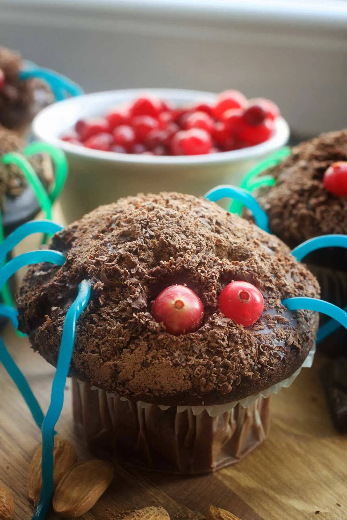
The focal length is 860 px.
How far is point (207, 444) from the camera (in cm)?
24.3
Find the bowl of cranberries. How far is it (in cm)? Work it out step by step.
Pixel: (158, 142)
Opposite edges: (39, 138), (289, 130)
Apparent size = sqrt((289 - 39)^2 + (138 - 130)^2) = 250 px
Physical size ≈ 9.6 cm
Distance = focal length * physical size / apparent size = 860 * 9.6 / 250 = 33.0 cm
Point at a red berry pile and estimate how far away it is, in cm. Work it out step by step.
Pixel: (179, 126)
Opposite edges: (62, 137), (278, 116)
Apparent size = sqrt((278 - 62)^2 + (137 - 116)^2) = 217 px
Physical size ≈ 8.4 cm
Distance = focal length * physical size / apparent size = 860 * 8.4 / 217 = 33.3 cm
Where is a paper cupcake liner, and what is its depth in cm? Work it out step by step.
Pixel: (172, 428)
Opposite edges: (76, 430), (268, 428)
Apparent size = sqrt((268 - 76)^2 + (430 - 428)^2) = 192 px
Physical size ≈ 5.4 cm
Distance = focal length * physical size / apparent size = 860 * 5.4 / 192 = 24.2 cm
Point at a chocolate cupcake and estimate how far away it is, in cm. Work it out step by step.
Pixel: (163, 357)
Opposite edges: (86, 215), (259, 442)
Apparent size = sqrt((259 - 86)^2 + (442 - 215)^2) = 285 px
Physical size ≈ 7.8 cm
Distance = focal length * physical size / apparent size = 860 * 7.8 / 285 = 23.5 cm
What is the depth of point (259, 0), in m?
0.387
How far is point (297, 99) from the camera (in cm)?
39.6
